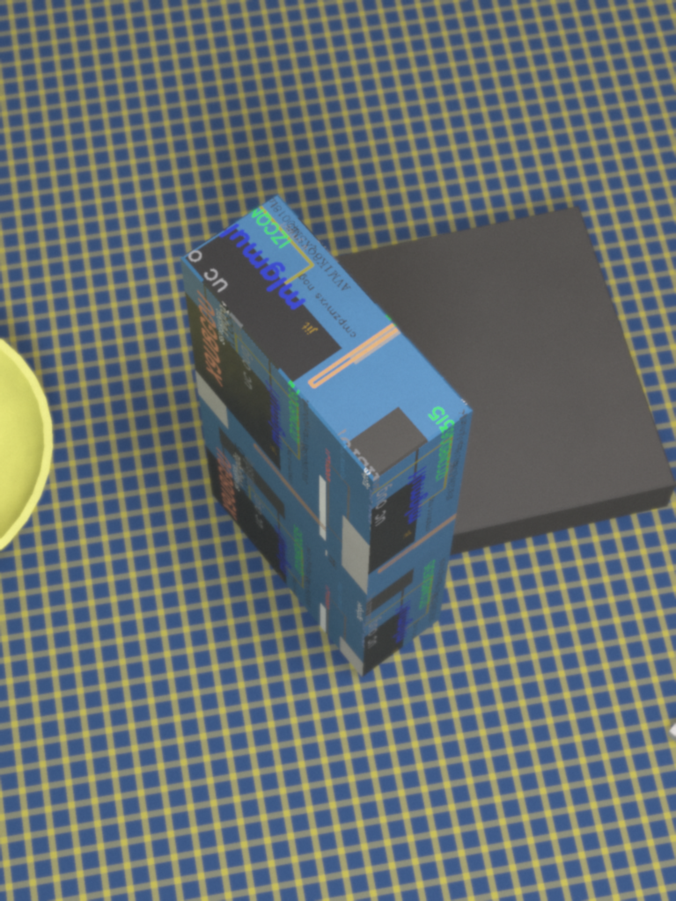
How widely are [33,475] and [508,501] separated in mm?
173

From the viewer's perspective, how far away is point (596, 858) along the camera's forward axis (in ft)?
2.154

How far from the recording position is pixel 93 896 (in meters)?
0.650

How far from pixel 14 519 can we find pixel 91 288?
114 mm

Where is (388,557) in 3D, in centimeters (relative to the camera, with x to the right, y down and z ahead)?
(1.6, 3.3, 59.1)

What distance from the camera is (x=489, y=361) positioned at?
71.4 centimetres

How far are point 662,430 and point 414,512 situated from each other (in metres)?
0.185

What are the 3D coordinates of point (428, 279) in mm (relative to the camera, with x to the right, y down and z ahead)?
(35, -66, 729)

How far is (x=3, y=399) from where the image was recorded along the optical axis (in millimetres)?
710

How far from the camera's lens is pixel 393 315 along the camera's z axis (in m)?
0.722

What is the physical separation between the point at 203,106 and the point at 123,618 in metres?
0.227

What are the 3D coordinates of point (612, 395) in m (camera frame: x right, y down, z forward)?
(0.102, -0.021, 0.708)

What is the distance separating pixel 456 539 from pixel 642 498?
0.232ft

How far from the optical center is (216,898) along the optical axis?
0.650m

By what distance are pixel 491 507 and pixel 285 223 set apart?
17.0 centimetres

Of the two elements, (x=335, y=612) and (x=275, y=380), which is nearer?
(x=275, y=380)

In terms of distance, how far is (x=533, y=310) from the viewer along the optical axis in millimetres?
723

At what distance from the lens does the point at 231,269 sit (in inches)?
21.82

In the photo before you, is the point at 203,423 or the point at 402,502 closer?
the point at 402,502

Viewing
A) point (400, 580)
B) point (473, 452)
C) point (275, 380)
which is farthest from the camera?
point (473, 452)

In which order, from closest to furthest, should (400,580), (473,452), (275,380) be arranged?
(275,380)
(400,580)
(473,452)

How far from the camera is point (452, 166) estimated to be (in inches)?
30.57

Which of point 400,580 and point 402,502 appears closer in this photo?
point 402,502
